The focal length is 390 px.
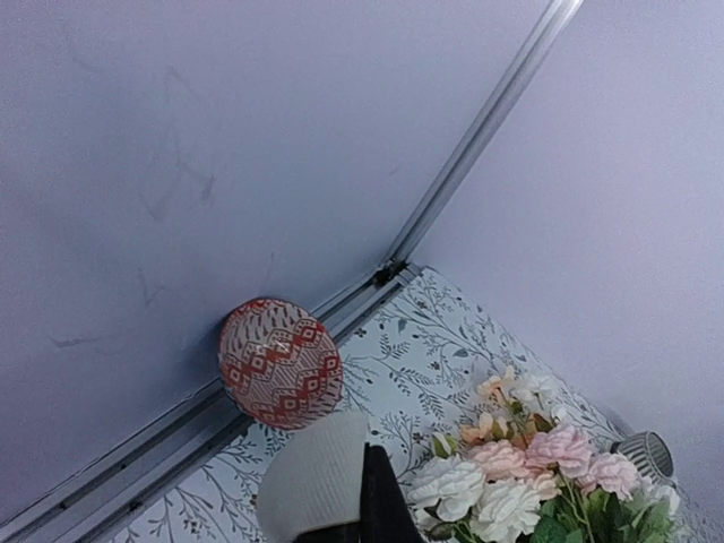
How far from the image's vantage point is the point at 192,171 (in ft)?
0.55

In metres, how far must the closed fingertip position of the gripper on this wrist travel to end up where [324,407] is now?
0.23

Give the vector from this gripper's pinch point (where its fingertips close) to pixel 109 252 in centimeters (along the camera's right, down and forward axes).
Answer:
(-11.6, -5.8, 5.9)

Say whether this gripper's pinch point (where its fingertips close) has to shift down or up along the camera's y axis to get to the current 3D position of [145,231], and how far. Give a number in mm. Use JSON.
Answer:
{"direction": "up", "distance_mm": 69}

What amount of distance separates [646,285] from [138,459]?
2.192ft

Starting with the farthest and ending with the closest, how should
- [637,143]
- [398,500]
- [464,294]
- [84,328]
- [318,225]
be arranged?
[464,294], [637,143], [318,225], [84,328], [398,500]

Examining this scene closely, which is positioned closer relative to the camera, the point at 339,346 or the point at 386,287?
the point at 339,346

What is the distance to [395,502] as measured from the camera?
66 mm

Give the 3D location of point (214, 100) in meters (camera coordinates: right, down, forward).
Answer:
(-0.062, -0.072, 0.148)

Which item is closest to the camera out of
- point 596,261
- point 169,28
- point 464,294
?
point 169,28

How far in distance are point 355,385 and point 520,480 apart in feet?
0.63

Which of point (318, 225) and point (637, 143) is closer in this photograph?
point (318, 225)

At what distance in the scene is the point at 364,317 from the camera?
483mm

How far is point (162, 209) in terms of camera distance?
16.7 cm

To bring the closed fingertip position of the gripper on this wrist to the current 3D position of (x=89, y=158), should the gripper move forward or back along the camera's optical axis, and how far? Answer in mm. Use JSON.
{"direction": "forward", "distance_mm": 21}

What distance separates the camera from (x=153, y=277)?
0.632 ft

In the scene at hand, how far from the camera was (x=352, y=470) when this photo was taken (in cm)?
7.6

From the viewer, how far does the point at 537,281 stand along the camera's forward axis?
55.6 centimetres

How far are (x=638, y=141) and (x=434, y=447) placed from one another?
0.47m

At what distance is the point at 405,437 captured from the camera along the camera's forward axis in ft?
1.20

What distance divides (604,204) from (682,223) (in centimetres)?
12.7

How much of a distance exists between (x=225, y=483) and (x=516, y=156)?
0.53m

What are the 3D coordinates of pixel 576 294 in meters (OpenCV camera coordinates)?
(0.336, 0.044, 0.530)

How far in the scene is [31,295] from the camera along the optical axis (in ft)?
0.41

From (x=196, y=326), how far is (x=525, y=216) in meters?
0.47

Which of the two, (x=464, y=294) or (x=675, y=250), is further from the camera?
(x=464, y=294)

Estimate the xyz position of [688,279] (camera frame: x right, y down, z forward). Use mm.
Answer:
(490, 20, 427)
